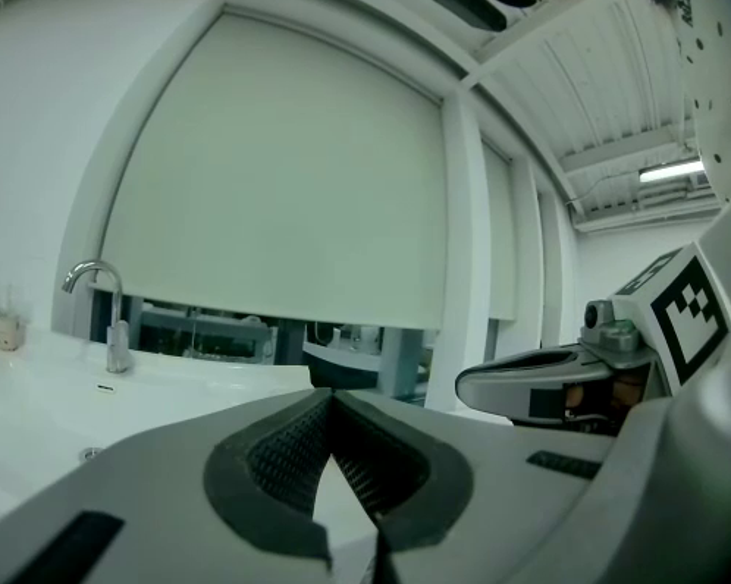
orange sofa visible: nope
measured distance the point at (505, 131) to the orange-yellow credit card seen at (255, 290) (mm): orange-yellow credit card not found
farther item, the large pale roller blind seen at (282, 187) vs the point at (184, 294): large pale roller blind seen at (282, 187)
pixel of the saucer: can't see any saucer
